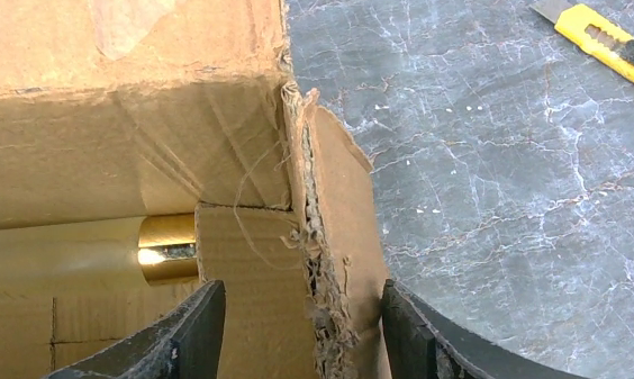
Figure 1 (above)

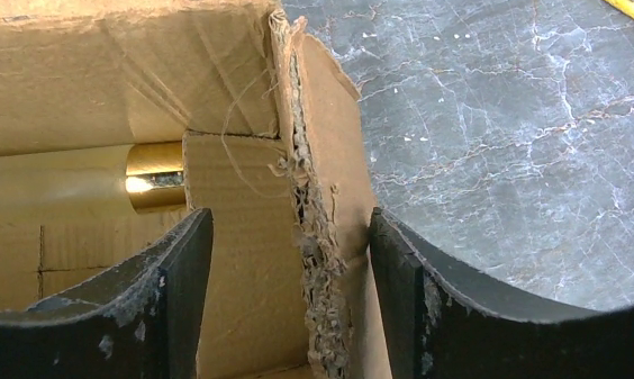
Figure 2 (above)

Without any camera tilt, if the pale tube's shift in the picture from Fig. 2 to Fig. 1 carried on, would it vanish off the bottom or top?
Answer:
Bottom.
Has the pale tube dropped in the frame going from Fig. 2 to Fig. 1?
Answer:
Yes.
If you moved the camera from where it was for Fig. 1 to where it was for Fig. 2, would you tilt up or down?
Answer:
Down.
